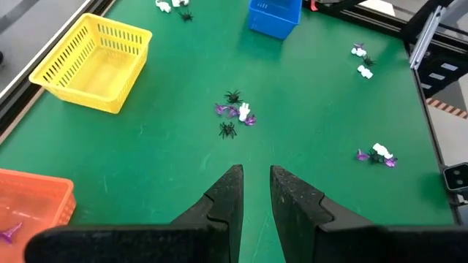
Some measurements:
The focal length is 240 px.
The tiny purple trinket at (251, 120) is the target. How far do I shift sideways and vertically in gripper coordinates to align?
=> Move the gripper 1.6 centimetres right and 6.4 centimetres down.
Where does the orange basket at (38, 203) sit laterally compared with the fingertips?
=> Roughly 25.5 centimetres left.
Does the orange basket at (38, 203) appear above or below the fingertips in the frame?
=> The orange basket at (38, 203) appears below the fingertips in the frame.
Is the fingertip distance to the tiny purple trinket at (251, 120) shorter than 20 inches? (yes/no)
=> yes
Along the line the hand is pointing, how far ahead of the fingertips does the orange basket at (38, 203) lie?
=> Approximately 14.5 centimetres.
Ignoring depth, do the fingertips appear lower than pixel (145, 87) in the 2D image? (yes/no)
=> Yes.
